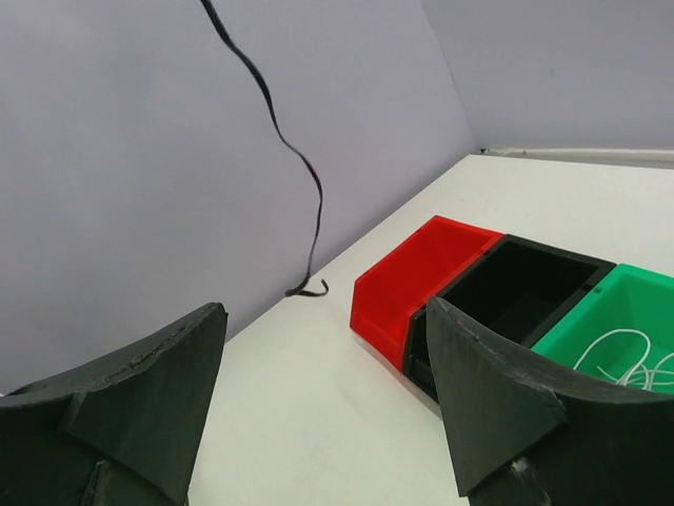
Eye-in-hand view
[request] From the fingertips, how far forward (along the gripper axis) is the green plastic bin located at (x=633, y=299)?
[reply] 4.0 in.
[request] Side offset from my fingertips to the green plastic bin?
[reply] 9.4 in to the right.
